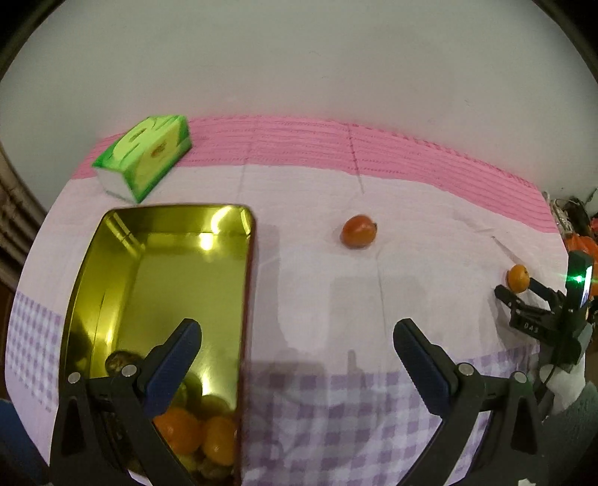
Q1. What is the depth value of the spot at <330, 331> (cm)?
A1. 18.1

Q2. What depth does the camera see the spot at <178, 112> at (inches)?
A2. 13.5

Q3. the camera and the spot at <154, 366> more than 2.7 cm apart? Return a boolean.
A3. true

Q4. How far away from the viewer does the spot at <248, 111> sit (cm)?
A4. 35.4

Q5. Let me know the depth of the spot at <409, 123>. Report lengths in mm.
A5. 348

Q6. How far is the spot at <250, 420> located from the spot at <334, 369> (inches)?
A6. 3.1

